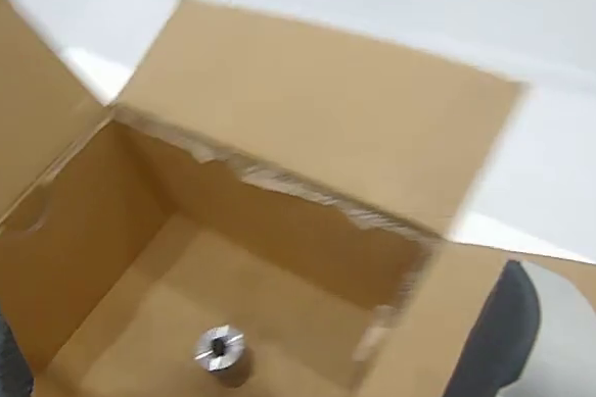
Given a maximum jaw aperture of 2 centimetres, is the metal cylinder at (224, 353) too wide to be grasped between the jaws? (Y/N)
Y
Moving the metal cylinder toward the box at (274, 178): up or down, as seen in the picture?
up
